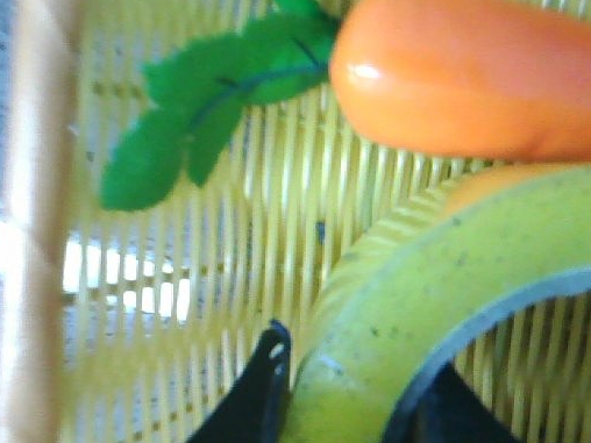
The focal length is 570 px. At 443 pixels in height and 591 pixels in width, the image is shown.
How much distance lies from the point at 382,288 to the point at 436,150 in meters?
0.075

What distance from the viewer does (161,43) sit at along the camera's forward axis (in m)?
0.135

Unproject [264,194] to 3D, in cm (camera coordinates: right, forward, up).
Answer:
(-0.9, 17.1, 0.8)

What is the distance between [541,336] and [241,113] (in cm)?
10.9

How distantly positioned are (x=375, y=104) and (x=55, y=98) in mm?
72

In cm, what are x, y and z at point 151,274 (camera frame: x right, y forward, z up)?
(-3.7, 14.9, -1.4)

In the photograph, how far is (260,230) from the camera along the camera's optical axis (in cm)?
17.2

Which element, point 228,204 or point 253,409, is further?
point 228,204

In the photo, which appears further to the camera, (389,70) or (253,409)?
(389,70)

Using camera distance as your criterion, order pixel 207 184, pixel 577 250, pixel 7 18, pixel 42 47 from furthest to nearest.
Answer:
1. pixel 7 18
2. pixel 207 184
3. pixel 42 47
4. pixel 577 250

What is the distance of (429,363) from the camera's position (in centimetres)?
8.1

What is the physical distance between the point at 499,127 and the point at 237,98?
66 millimetres

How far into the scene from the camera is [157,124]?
0.131 metres

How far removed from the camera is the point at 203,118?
14.2 centimetres

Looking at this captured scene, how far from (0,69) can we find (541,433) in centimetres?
20.5

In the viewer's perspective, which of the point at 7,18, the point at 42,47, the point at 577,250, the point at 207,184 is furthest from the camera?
the point at 7,18

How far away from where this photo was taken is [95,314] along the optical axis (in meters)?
0.138

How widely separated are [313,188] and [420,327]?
9.5cm

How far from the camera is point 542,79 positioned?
5.08 inches

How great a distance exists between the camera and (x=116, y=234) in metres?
0.139

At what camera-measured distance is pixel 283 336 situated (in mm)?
166

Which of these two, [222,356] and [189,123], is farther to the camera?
[222,356]

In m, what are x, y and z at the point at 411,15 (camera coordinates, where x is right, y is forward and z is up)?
(0.027, 0.129, 0.047)
